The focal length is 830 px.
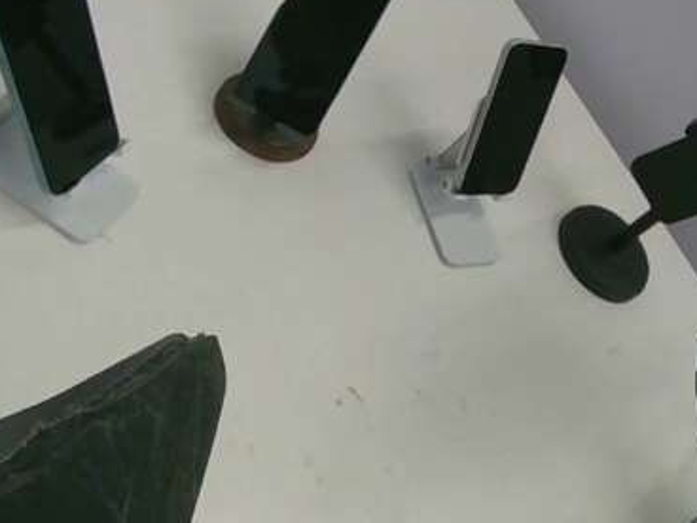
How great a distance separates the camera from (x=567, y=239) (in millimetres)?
813

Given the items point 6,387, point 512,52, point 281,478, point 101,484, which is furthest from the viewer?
point 512,52

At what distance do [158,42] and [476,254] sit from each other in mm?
332

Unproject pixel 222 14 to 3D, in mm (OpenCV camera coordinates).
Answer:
(-113, -226, 764)

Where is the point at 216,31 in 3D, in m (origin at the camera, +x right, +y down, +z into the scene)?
(-0.116, -0.207, 0.753)

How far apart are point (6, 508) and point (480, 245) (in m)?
0.694

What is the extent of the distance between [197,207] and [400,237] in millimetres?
178

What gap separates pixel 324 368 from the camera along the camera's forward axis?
62.9 cm

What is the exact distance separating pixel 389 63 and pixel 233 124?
21.4 centimetres

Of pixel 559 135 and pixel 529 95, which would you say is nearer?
pixel 529 95

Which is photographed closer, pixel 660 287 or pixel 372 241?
pixel 372 241

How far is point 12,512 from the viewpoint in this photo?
0.273ft

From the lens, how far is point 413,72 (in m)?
0.848

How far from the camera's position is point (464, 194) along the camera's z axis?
0.722 meters

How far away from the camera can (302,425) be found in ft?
1.970

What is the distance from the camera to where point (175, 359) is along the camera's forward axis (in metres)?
0.124

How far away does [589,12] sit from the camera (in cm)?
97.7

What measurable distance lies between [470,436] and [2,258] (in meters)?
0.362

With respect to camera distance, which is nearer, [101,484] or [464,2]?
[101,484]

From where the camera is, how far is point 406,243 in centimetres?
72.7

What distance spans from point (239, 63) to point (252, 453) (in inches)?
13.82

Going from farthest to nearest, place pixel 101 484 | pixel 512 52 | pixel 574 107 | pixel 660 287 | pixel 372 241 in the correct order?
pixel 574 107 → pixel 660 287 → pixel 372 241 → pixel 512 52 → pixel 101 484

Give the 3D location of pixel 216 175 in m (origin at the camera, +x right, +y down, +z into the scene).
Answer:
(-0.102, -0.069, 0.674)
